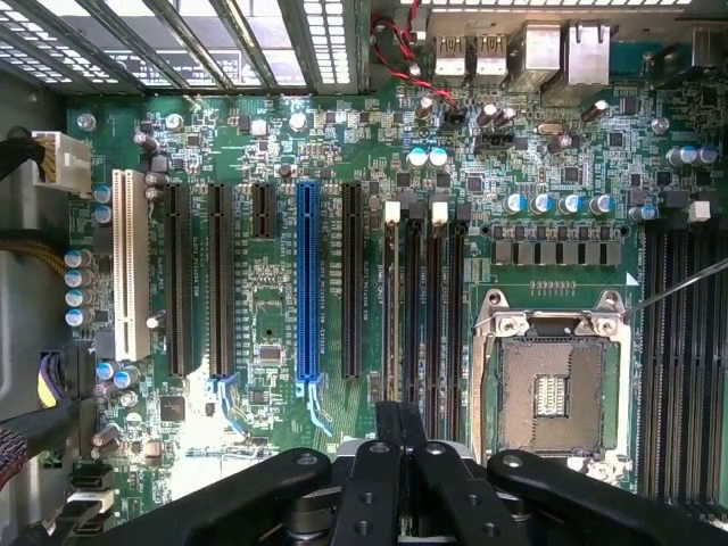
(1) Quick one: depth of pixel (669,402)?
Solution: ~211 mm.
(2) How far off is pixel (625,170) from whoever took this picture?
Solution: ~210 mm.
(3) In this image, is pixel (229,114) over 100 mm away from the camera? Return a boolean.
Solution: True
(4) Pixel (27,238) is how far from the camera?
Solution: ~194 mm.
